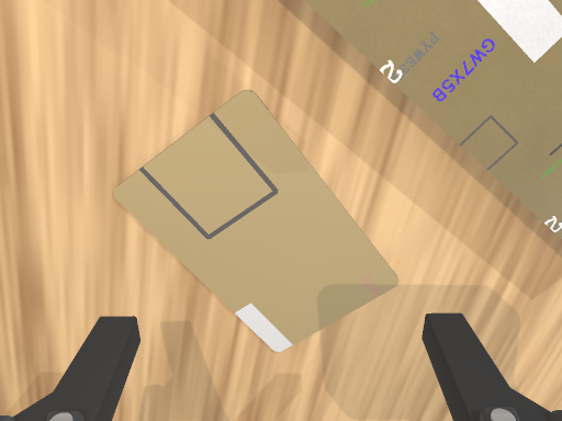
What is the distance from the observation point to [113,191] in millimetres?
149

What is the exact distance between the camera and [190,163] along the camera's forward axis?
0.14m

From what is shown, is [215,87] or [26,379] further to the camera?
[26,379]

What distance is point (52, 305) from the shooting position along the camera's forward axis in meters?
0.17

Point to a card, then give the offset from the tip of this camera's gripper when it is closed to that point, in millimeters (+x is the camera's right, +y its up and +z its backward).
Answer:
[257,224], offset (-8, 27, -24)

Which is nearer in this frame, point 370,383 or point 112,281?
point 112,281

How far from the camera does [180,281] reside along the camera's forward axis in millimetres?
166

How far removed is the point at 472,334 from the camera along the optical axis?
122 millimetres

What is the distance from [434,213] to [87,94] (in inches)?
4.34

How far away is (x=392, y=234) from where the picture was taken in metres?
0.16

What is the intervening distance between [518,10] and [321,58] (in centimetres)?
4.9

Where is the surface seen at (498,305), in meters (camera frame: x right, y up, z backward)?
(0.079, -0.034, -0.177)

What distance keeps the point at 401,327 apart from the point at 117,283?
10.3 centimetres

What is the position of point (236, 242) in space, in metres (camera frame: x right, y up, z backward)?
(-0.014, -0.011, -0.159)

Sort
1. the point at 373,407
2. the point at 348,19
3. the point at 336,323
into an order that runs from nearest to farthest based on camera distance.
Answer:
the point at 348,19 → the point at 336,323 → the point at 373,407

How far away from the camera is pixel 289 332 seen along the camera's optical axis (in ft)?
0.58

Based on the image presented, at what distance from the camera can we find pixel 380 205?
0.509ft

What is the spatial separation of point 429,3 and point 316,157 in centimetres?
5.1
